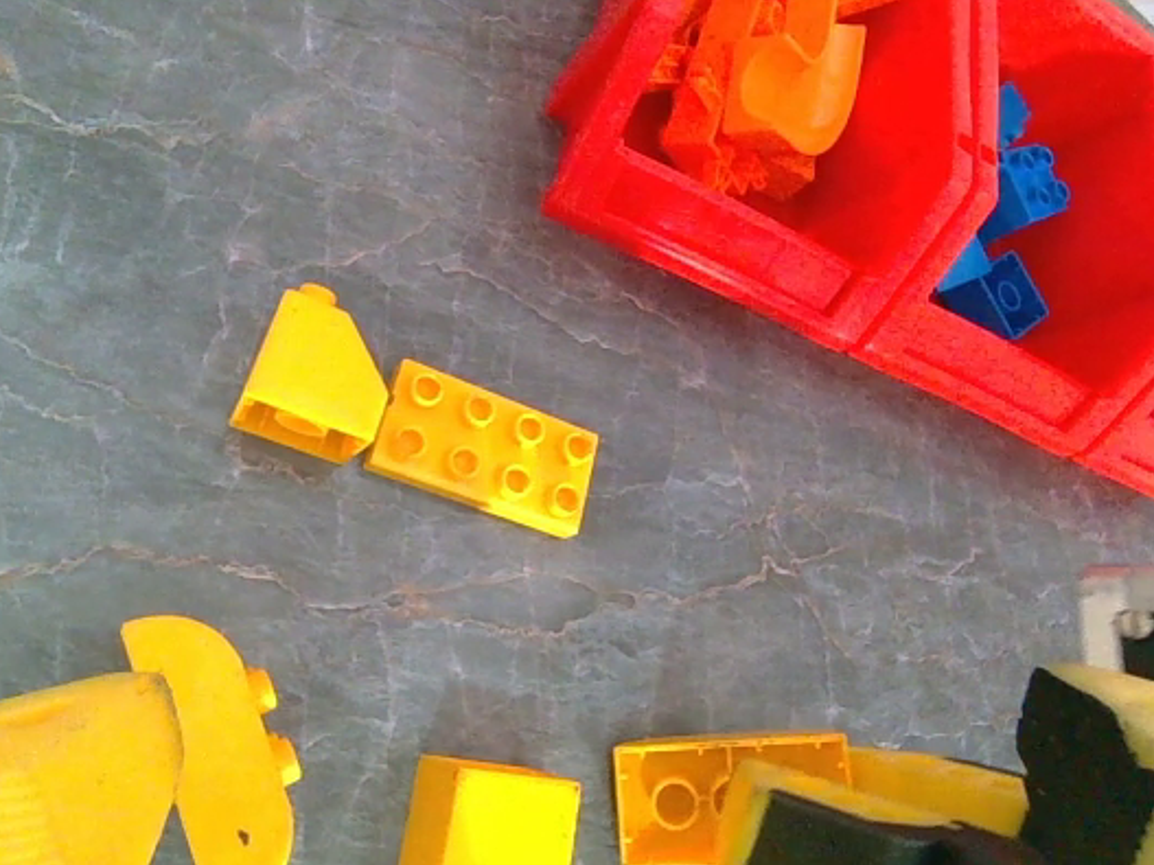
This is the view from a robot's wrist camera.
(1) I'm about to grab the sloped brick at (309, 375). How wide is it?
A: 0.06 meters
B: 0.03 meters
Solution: B
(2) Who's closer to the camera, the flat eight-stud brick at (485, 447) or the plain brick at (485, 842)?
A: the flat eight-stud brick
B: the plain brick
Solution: B
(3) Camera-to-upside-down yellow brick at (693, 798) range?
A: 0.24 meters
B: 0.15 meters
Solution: A
